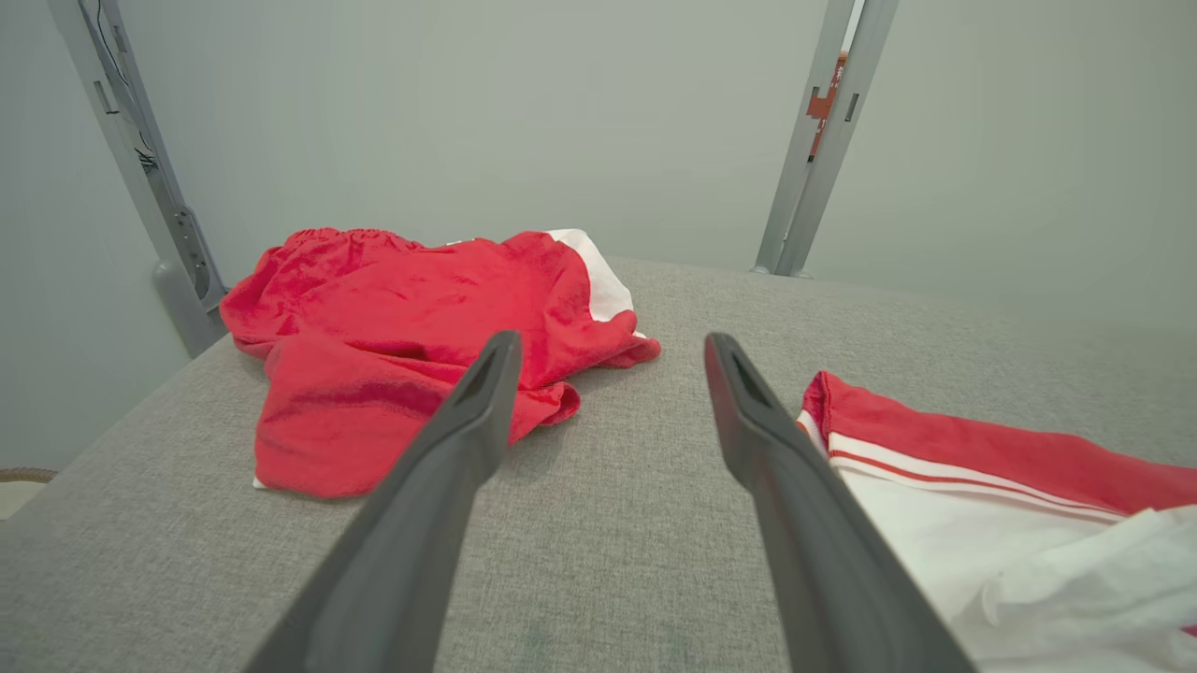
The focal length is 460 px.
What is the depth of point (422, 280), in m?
0.297
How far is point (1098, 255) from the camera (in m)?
0.648
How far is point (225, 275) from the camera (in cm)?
82.7
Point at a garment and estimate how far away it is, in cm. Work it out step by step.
Location: (367, 311)
Edges: (268, 376), (630, 299)
Size in the image = sqrt((630 - 268)^2 + (376 - 299)^2) = 370 px
Actual size: about 19.7 cm
Distance from the camera = focal length * actual size / size in the image = 460 * 19.7 / 370 = 24.5 cm
